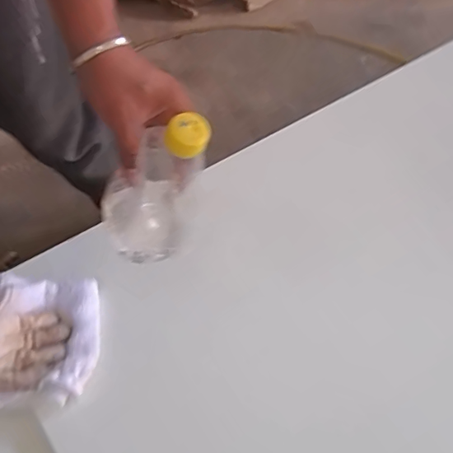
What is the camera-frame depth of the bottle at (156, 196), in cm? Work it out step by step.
Edges: (182, 112), (136, 263)
Actual size parallel to the image plane ≈ 14.3 cm
Size in pixels = √((182 − 136)² + (263 − 112)²) = 158 px
Focal length ≈ 490 px
Distance = focal length × actual size / size in pixels = 490 × 14.3 / 158 = 44.3 cm
